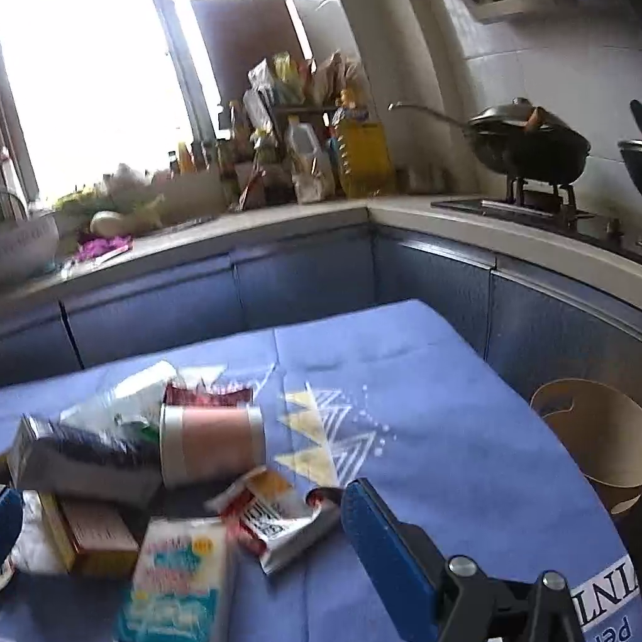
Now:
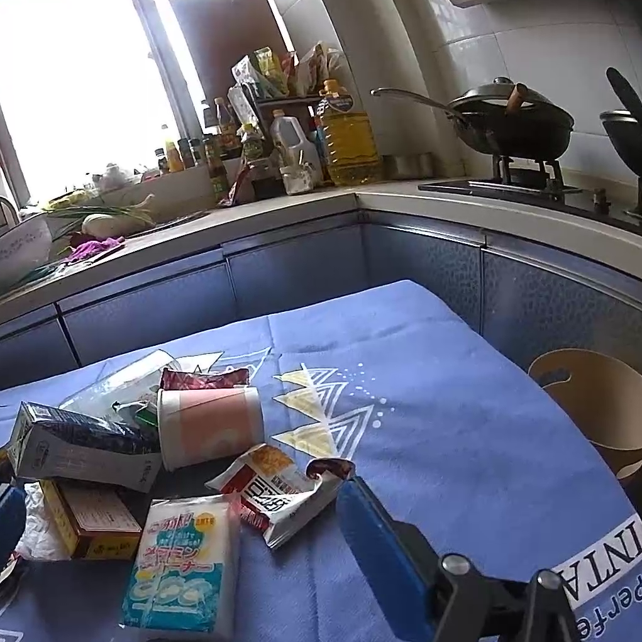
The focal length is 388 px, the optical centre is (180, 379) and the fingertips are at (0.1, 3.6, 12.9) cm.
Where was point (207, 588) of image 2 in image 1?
[202, 612]
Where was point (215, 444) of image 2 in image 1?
[216, 463]
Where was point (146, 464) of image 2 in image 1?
[146, 480]
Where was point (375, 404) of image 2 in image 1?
[377, 430]
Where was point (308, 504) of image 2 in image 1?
[306, 531]
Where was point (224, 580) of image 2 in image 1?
[219, 605]
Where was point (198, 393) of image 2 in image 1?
[201, 411]
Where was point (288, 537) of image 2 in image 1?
[285, 564]
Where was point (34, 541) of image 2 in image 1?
[31, 552]
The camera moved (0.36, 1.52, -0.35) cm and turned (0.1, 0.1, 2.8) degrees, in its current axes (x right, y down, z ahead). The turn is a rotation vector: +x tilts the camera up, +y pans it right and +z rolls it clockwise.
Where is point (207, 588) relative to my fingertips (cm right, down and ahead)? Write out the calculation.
Match in image 1: (202, 612)
Lens distortion: too large to triangulate
Depth ≈ 20.0 cm
Right of the camera ≈ 1.6 cm
Down from the camera ≈ 12.0 cm
Offset = (right, down, depth) - fingertips = (1.6, 12.0, 20.0) - (0.1, 3.6, 12.9) = (1.5, 8.4, 7.1) cm
If I closed now, would that point be between the fingertips? no
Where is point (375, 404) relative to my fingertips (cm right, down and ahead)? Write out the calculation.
Match in image 1: (377, 430)
Lens distortion: too large to triangulate
Depth ≈ 31.7 cm
Right of the camera ≈ 17.5 cm
Down from the camera ≈ 2.2 cm
Offset = (right, down, depth) - fingertips = (17.5, 2.2, 31.7) - (0.1, 3.6, 12.9) = (17.4, -1.4, 18.8) cm
If I closed now, would that point be between the fingertips? no
